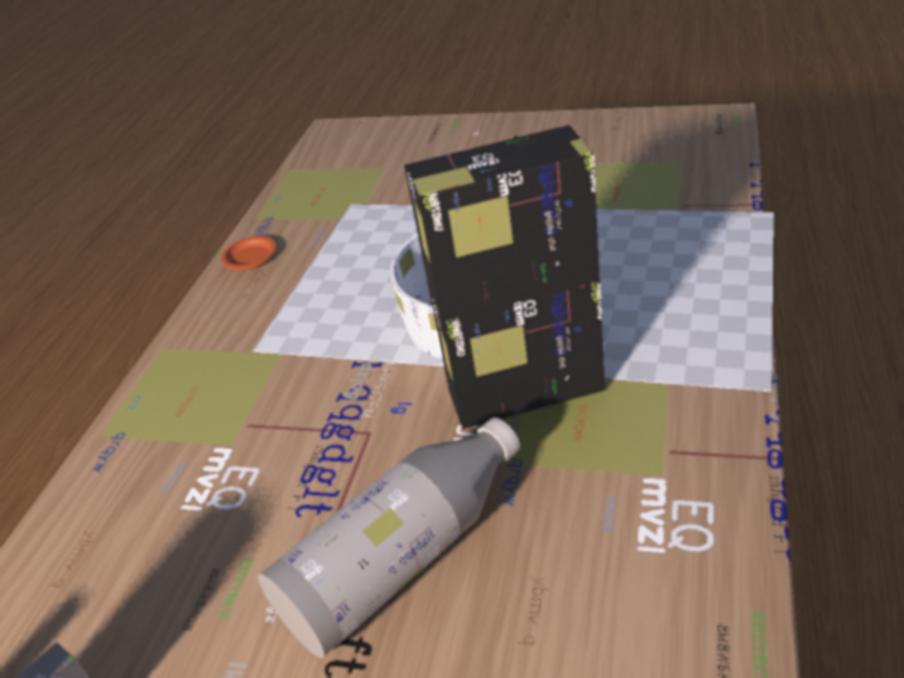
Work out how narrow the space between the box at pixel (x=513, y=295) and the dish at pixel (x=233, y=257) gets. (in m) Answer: 0.295
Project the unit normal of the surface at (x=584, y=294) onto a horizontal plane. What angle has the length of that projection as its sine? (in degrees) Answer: 90
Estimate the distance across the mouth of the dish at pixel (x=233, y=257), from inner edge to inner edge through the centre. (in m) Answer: 0.050
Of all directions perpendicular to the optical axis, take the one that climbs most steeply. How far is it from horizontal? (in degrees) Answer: 51
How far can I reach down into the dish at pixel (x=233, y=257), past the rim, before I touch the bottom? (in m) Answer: 0.007
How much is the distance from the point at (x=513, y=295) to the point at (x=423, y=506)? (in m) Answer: 0.163
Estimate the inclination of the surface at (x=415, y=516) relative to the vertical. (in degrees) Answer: 48
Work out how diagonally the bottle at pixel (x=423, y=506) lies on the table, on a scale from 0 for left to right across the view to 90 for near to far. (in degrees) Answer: 44
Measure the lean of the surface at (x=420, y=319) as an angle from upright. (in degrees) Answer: 3
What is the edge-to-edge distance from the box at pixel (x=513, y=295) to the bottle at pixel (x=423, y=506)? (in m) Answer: 0.035
